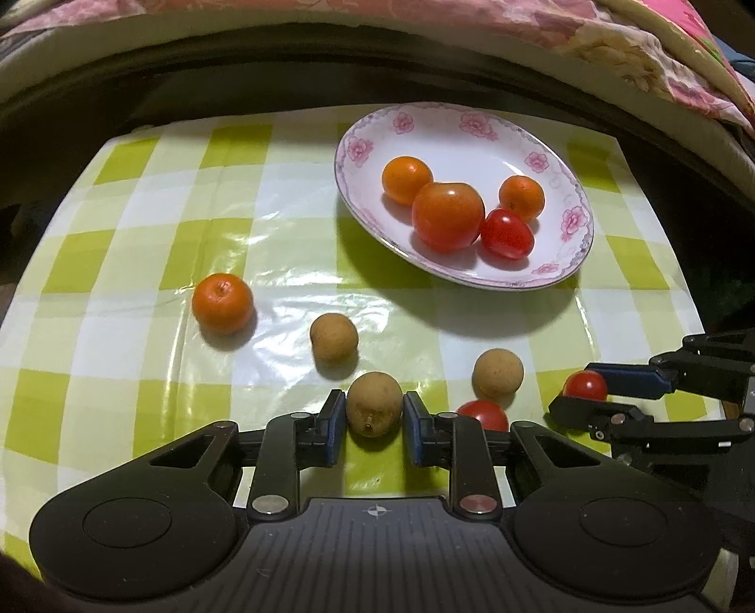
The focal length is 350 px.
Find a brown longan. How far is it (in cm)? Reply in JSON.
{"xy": [374, 409], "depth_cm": 14.2}
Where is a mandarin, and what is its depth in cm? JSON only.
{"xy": [222, 303], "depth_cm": 16.3}
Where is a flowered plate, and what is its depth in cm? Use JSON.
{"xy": [573, 235], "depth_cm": 21.0}
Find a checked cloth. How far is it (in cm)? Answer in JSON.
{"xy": [141, 226], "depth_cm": 20.3}
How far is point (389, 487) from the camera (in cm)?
15.3
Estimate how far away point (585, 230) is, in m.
0.204
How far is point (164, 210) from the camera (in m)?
0.212
